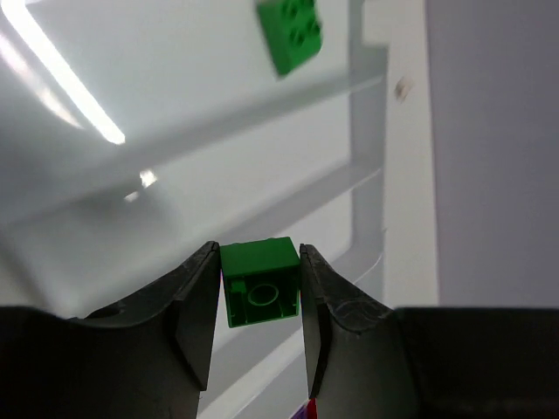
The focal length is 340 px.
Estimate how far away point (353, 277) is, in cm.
34.2
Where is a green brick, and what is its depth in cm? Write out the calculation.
Location: (290, 22)
Edge pixels: (266, 40), (320, 27)
Apparent span = √((320 − 266)² + (40 − 27)²) = 56 px
Real span ≈ 3.7 cm
Distance = focal length × real span / apparent span = 340 × 3.7 / 56 = 22.5 cm
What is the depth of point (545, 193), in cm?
38.5
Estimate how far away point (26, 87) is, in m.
0.149
